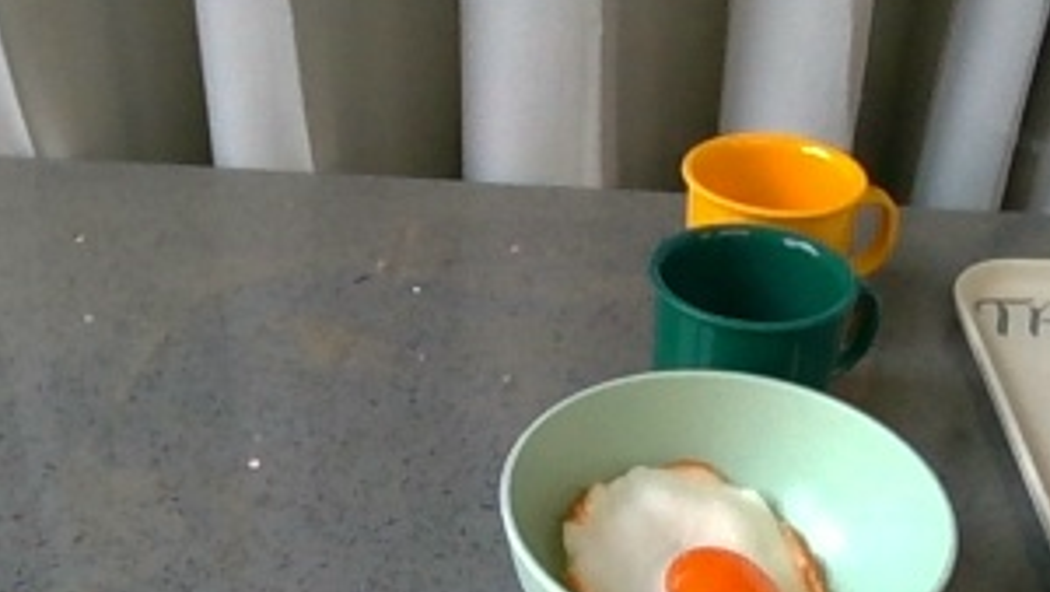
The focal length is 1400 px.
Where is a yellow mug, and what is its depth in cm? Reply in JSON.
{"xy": [789, 183], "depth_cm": 61.2}
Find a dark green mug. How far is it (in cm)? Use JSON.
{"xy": [782, 292], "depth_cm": 52.7}
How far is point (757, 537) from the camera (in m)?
0.448
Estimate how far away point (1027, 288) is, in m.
0.626
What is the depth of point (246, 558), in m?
0.468
